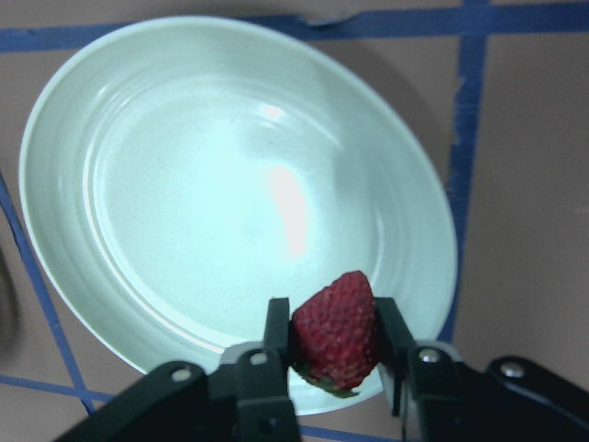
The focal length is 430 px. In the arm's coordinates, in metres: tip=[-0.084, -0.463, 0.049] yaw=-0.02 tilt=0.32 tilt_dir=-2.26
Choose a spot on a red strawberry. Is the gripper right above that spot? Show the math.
Red strawberry: pixel (334, 324)
Where the gripper would land: (332, 324)
Offset right in the image ≈ 0.003 m
Offset up in the image ≈ 0.015 m
Image right, in the arm's axes = (cos(yaw), sin(yaw)) = (cos(-0.02), sin(-0.02)) = (1.000, -0.020)
Image up, in the arm's axes = (-sin(yaw), cos(yaw)) = (0.020, 1.000)
Move = offset right × image right + offset up × image up = 0.003 × (1.000, -0.020) + 0.015 × (0.020, 1.000) = (0.003, 0.015) m
Goal = tip + move = (-0.084, -0.463) + (0.003, 0.015) = (-0.081, -0.448) m
Distance to move = √(0.003² + 0.015²) = 0.015 m
Lined up (within 0.02 m)? 0.015 < 0.02, so yes
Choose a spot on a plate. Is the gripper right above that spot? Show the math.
Plate: pixel (213, 169)
Where the gripper would land: (332, 324)
Offset right in the image ≈ -0.062 m
Offset up in the image ≈ 0.041 m
Image right, in the arm's axes = (cos(yaw), sin(yaw)) = (cos(-0.02), sin(-0.02)) = (1.000, -0.020)
Image up, in the arm's axes = (-sin(yaw), cos(yaw)) = (0.020, 1.000)
Move = offset right × image right + offset up × image up = -0.062 × (1.000, -0.020) + 0.041 × (0.020, 1.000) = (-0.061, 0.042) m
Goal = tip + move = (-0.084, -0.463) + (-0.061, 0.042) = (-0.145, -0.421) m
Distance to move = √((-0.061)² + 0.042²) = 0.074 m
Lined up (within 0.02 m)? 0.074 ≥ 0.02, so no
